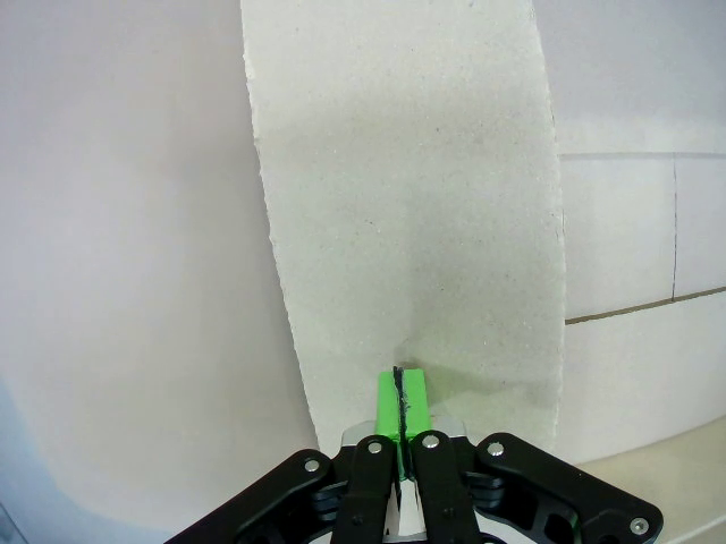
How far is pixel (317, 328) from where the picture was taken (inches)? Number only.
6.1
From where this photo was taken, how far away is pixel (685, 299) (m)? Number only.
0.215
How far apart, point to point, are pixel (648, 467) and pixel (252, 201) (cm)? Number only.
33.7
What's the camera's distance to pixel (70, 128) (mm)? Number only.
230
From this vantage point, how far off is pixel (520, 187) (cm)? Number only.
12.7
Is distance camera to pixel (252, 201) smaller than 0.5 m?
yes
